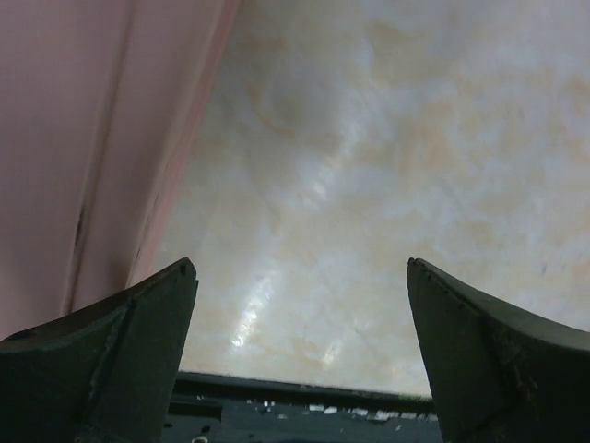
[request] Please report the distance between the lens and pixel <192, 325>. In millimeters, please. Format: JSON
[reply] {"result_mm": 235}
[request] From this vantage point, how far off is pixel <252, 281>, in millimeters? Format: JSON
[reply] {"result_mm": 222}
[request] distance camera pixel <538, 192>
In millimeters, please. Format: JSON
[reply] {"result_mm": 218}
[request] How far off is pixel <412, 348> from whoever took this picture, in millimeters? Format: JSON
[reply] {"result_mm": 292}
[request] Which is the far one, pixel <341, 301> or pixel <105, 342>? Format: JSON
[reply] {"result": "pixel <341, 301>"}
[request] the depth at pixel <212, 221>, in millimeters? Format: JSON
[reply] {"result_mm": 193}
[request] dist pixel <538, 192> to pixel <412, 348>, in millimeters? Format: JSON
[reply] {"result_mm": 152}
